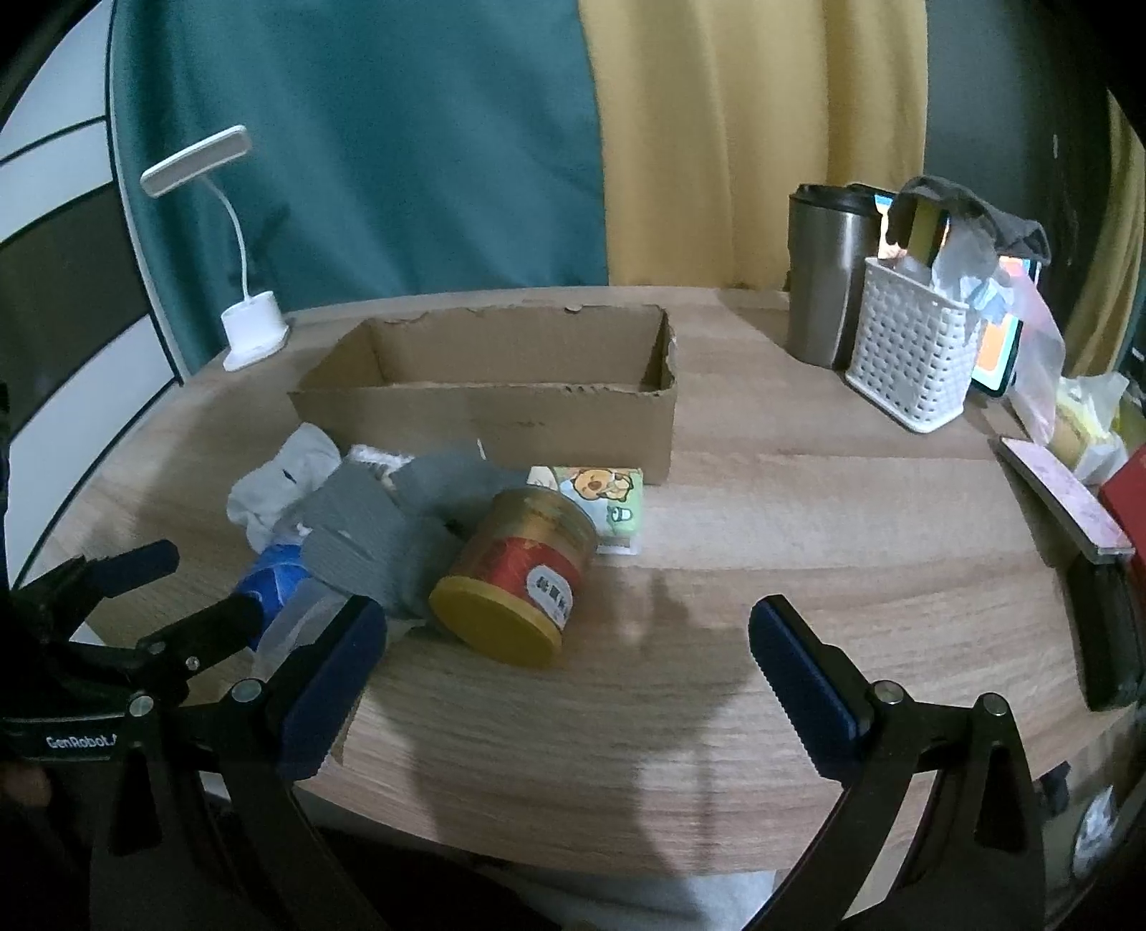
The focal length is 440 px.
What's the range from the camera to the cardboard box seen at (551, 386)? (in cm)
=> about 21.5 cm
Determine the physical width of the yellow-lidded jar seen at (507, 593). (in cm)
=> about 4.9 cm
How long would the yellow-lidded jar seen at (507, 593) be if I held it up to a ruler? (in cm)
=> about 7.8 cm
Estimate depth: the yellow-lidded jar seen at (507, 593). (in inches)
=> about 6.0 in
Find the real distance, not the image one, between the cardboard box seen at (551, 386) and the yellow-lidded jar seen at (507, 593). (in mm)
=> about 106 mm
